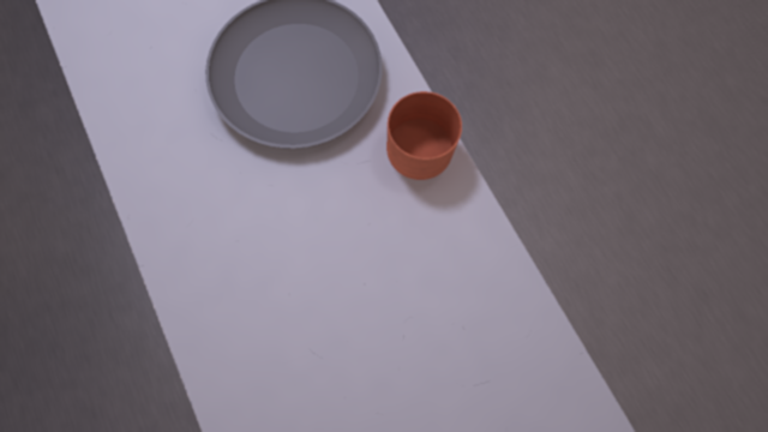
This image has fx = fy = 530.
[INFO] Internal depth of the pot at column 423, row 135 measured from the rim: 3.1 in
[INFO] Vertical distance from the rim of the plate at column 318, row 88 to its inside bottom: 1.0 in
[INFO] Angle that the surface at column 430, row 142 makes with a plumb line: 90°
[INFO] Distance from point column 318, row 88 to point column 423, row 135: 7.2 in
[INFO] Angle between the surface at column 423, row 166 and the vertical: 1°
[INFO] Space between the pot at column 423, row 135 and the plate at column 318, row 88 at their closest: 1.7 in
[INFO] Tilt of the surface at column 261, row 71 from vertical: 90°
